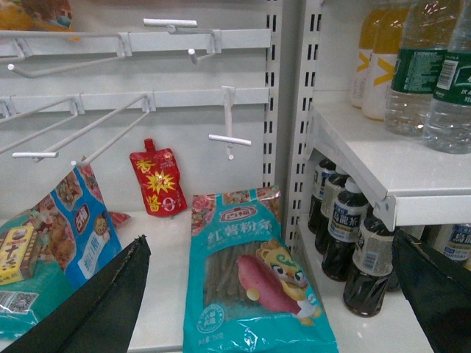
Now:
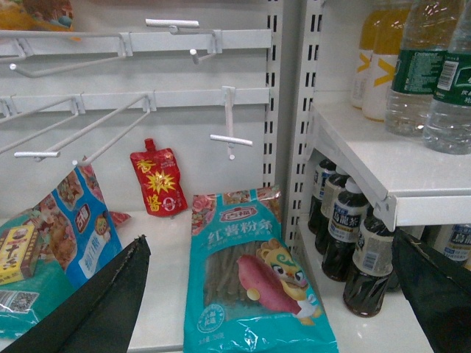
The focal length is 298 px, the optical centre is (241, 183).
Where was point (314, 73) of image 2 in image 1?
[314, 72]
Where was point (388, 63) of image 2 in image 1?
[388, 62]
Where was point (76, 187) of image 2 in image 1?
[76, 188]
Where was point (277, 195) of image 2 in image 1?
[277, 195]
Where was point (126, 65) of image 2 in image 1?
[126, 65]
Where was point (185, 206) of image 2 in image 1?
[184, 206]
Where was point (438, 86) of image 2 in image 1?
[438, 85]
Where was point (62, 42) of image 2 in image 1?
[61, 42]
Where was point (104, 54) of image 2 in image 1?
[103, 54]
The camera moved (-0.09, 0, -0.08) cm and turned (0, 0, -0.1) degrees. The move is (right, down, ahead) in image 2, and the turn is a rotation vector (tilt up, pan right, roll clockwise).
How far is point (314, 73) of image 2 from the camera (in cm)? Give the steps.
Same point in image 1: (314, 72)
Lens distortion: small
With the camera's turn undone = (314, 72) rotated by (0, 0, 0.1) degrees = (314, 72)
Parallax in y = 72 - 73 = -1 px, too small to triangulate
Depth by eye ≈ 57.4 cm
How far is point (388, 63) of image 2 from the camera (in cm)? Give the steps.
Same point in image 1: (388, 62)
Lens distortion: small
With the camera's turn undone = (388, 62) rotated by (0, 0, 0.1) degrees = (388, 62)
Parallax in y = 62 - 63 = -1 px, too small to triangulate
Depth by eye ≈ 43.6 cm
